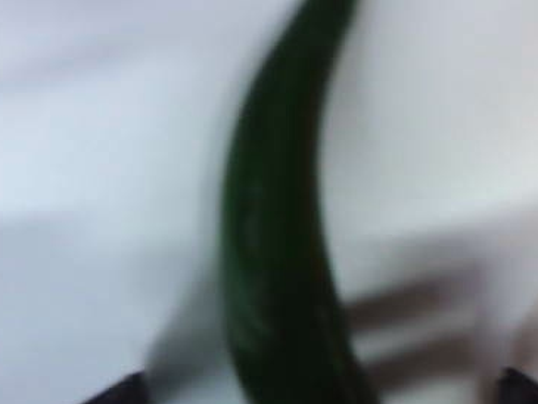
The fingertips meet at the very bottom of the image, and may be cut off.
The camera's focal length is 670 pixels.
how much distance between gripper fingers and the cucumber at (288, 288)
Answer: 30 mm
